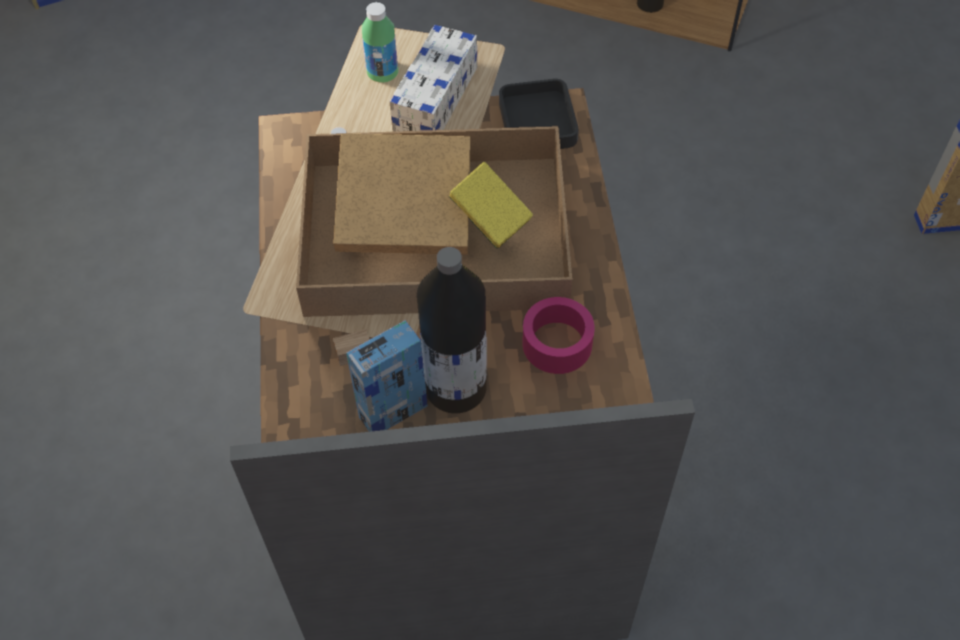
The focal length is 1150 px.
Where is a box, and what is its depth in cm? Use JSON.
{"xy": [388, 377], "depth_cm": 151.8}
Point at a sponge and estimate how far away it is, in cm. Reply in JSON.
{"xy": [490, 205], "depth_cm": 171.4}
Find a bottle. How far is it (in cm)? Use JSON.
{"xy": [379, 45], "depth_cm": 193.0}
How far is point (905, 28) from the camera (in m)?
3.068
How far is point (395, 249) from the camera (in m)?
1.728
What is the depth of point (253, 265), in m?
2.653
